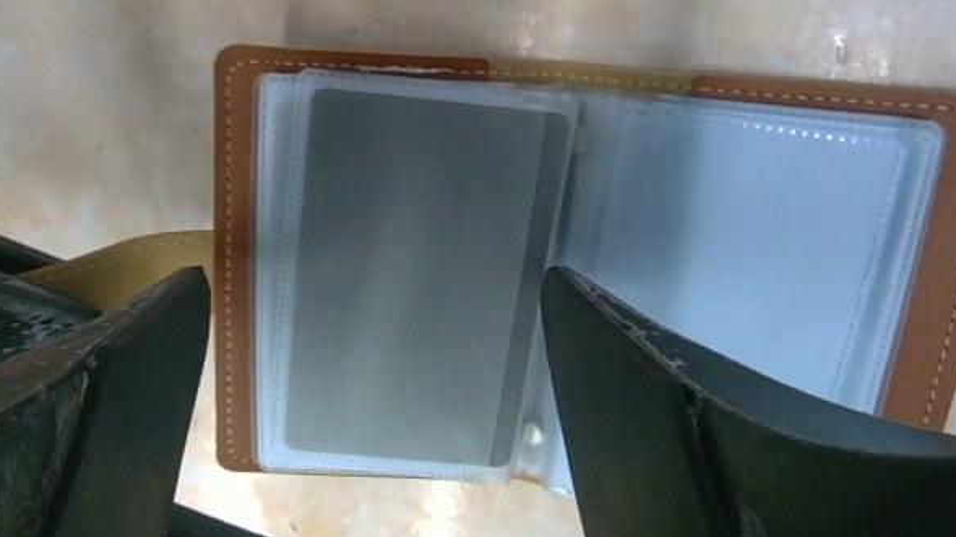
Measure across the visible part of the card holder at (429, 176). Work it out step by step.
Actual span ≈ 15.2 cm
Edges: (216, 255), (929, 303)
Span in the image = sqrt((929 - 216)^2 + (303 - 255)^2) = 715 px
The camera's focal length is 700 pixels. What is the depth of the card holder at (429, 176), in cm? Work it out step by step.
Depth = focal length * actual span / span in the image = 700 * 15.2 / 715 = 14.9 cm
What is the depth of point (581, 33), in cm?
15.0
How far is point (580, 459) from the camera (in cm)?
12.0
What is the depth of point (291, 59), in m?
0.170
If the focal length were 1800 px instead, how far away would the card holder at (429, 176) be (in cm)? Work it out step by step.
Depth = focal length * actual span / span in the image = 1800 * 15.2 / 715 = 38.3 cm
